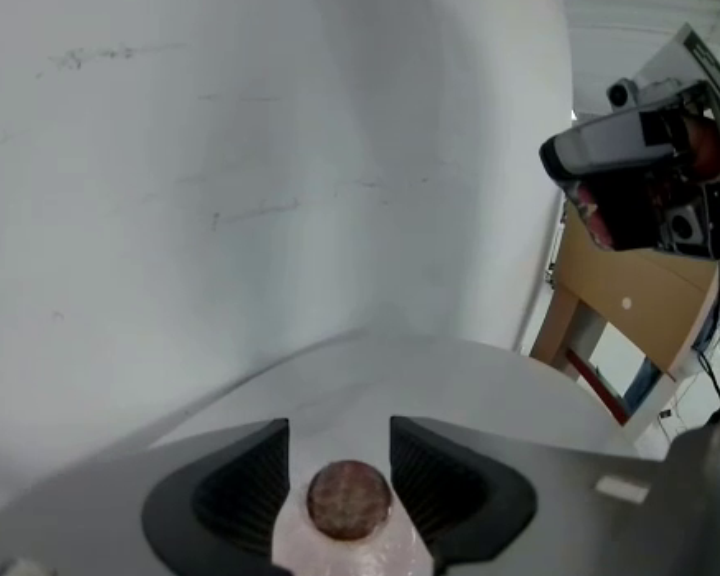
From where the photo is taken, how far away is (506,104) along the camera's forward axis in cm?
45.0

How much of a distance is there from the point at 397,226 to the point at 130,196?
1.020 ft

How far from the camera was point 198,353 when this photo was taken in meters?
0.221

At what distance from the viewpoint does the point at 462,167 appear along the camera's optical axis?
0.409 metres

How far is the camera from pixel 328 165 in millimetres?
249

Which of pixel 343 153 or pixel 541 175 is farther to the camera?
pixel 541 175

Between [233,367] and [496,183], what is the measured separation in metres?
0.629

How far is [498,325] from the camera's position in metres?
0.902

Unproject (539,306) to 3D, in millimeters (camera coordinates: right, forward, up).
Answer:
(1150, 1407, -109)

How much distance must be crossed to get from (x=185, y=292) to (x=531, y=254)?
113.2 cm

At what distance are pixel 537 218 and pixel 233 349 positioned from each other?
1.067 metres

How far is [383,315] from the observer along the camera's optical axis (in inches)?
15.82

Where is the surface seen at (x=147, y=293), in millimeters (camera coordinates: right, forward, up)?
(-182, 173, -3)

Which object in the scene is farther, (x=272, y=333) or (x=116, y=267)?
(x=272, y=333)

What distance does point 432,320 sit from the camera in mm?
522

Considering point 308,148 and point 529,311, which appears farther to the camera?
point 529,311

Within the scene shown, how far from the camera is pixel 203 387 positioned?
0.234 m
